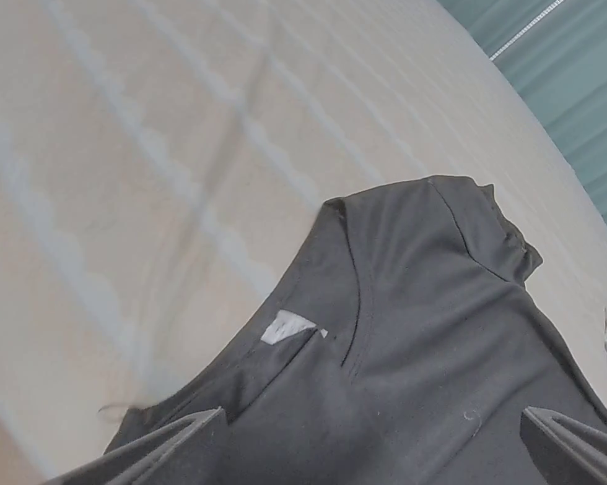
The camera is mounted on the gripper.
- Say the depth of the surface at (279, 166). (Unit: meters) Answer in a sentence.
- In this image, the depth of the surface at (279, 166) is roughly 0.238m.
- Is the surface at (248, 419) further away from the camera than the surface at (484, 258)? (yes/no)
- no
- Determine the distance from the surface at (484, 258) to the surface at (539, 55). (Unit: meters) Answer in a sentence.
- From the surface at (484, 258) to the surface at (539, 55) it is 1.424m.
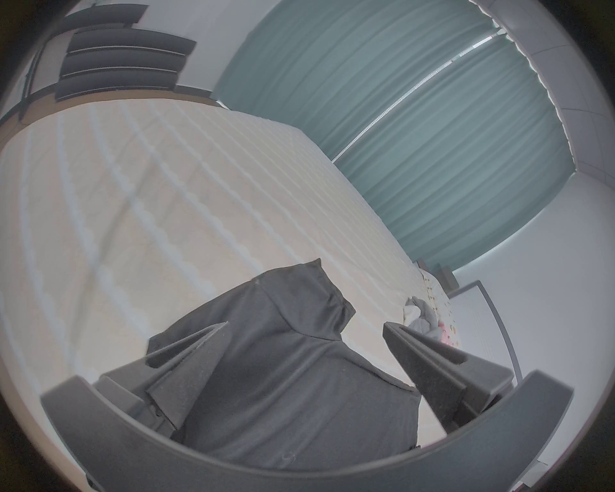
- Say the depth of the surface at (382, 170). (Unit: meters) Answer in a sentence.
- In this image, the depth of the surface at (382, 170) is roughly 1.255m.
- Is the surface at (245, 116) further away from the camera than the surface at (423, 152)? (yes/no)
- no
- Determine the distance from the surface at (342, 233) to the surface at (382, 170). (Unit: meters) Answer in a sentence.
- From the surface at (342, 233) to the surface at (382, 170) it is 1.088m.
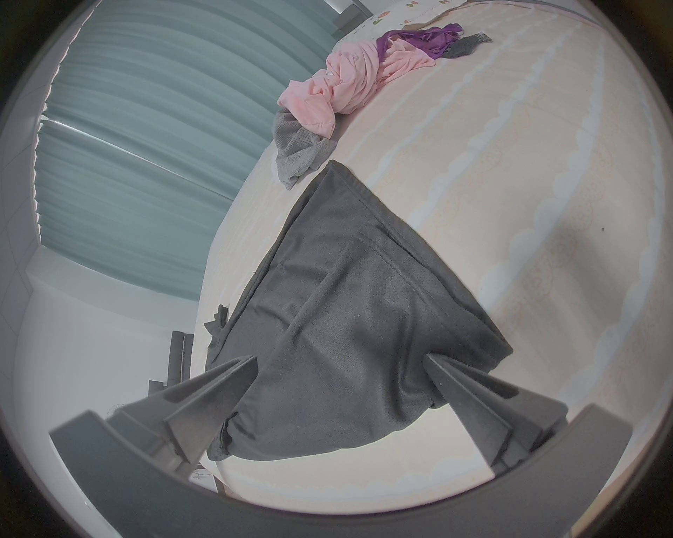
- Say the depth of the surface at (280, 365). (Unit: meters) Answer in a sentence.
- In this image, the depth of the surface at (280, 365) is roughly 0.191m.
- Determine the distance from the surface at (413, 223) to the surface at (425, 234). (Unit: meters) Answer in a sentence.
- From the surface at (413, 223) to the surface at (425, 234) it is 0.015m.
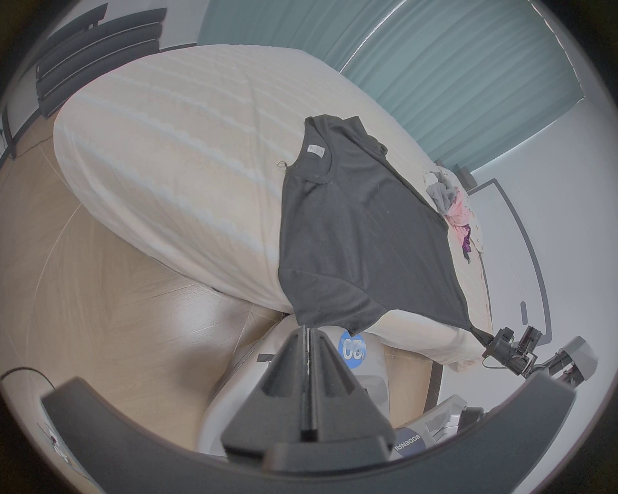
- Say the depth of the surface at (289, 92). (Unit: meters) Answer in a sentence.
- In this image, the depth of the surface at (289, 92) is roughly 0.329m.
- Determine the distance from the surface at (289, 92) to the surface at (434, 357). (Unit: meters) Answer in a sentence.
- From the surface at (289, 92) to the surface at (434, 357) it is 1.166m.
